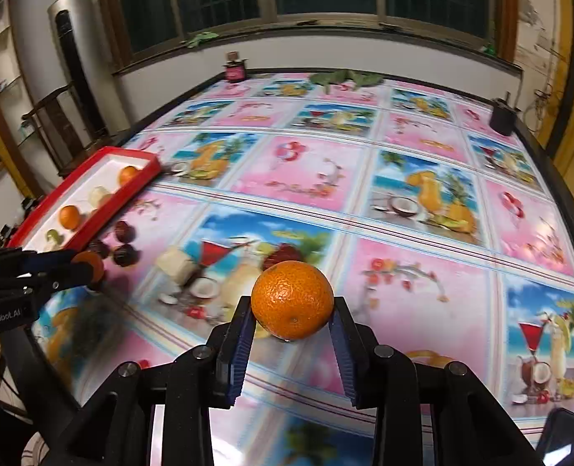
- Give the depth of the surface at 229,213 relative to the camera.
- 25.1 centimeters
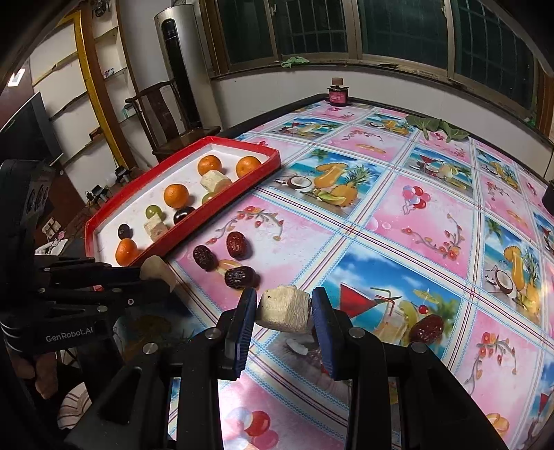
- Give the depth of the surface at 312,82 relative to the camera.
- 117.5 centimeters
